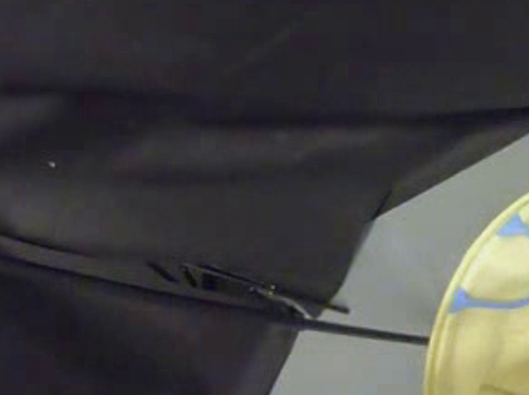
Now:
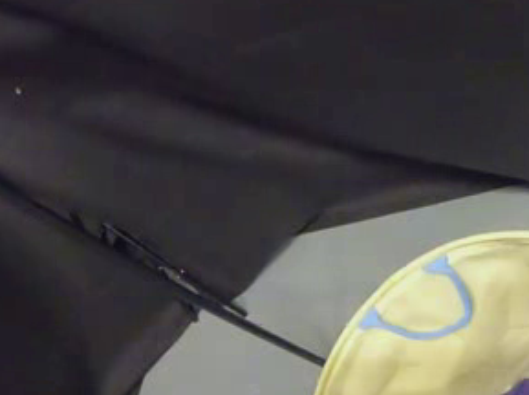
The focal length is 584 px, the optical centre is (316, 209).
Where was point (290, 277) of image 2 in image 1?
[380, 261]
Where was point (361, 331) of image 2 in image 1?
[454, 315]
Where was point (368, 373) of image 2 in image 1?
[474, 354]
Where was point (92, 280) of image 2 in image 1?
[191, 318]
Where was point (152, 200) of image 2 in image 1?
[221, 225]
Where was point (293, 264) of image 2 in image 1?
[379, 248]
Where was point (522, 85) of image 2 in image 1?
out of view
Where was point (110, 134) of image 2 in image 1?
[155, 175]
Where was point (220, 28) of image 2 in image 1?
[213, 45]
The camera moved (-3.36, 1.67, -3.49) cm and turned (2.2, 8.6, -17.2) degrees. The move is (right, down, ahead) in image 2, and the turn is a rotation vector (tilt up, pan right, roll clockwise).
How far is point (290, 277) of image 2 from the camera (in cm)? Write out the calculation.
In image 1: (380, 261)
Lens distortion: too large to triangulate
Depth by eye ≈ 129.7 cm
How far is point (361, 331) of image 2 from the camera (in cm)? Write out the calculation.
In image 1: (454, 315)
Lens distortion: too large to triangulate
Depth by eye ≈ 58.2 cm
